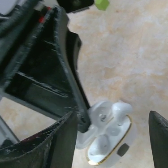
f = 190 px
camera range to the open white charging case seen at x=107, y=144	16.4 centimeters
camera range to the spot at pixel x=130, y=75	36.9 centimeters
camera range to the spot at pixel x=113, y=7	48.9 centimeters
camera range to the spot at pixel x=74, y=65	22.4 centimeters
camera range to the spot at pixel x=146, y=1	42.6 centimeters
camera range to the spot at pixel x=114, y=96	37.3 centimeters
